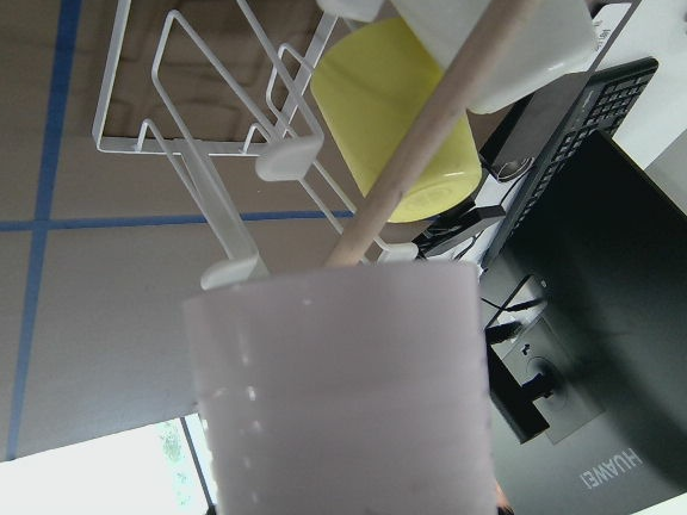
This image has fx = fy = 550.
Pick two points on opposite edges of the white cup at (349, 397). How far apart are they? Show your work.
Real size ~ 5.8 cm
Endpoints: (201, 410), (487, 385)
Size in the image = sqrt((487 - 201)**2 + (410 - 385)**2) = 287 px
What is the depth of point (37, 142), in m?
0.337
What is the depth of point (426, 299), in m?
0.097
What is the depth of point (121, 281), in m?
0.475
